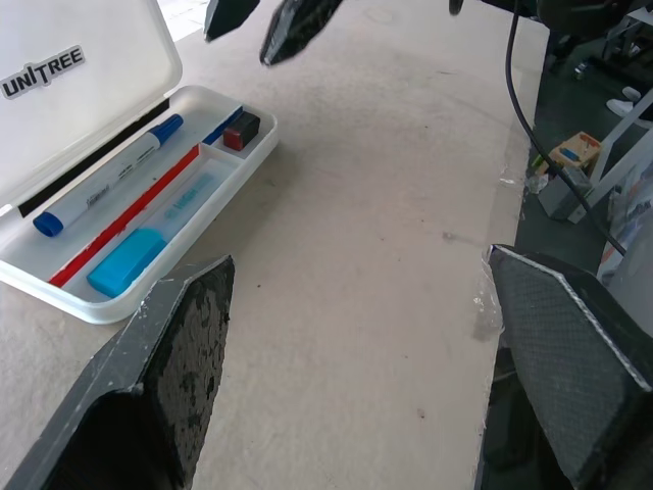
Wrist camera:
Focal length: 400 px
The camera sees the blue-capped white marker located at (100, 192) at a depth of 239 millimetres.
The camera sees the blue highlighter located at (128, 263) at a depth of 209 millimetres.
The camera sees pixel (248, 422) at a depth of 176 millimetres.
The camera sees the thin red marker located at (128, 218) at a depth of 231 millimetres.
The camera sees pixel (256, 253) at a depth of 235 millimetres.
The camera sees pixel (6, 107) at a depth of 203 millimetres.
